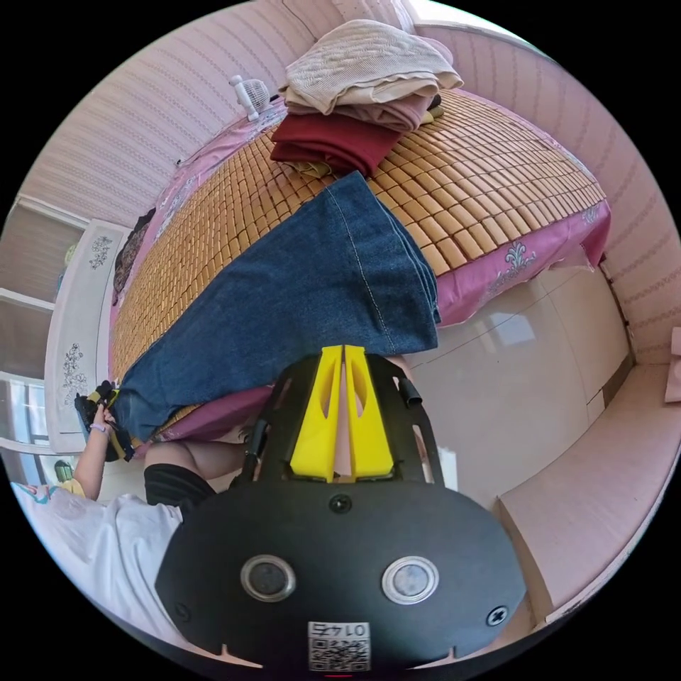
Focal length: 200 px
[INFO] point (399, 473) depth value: 2.2 inches
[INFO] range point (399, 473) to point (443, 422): 29.7 inches
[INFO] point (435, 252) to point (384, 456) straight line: 9.7 inches
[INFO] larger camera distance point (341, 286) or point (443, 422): point (443, 422)
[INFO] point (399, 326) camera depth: 9.1 inches
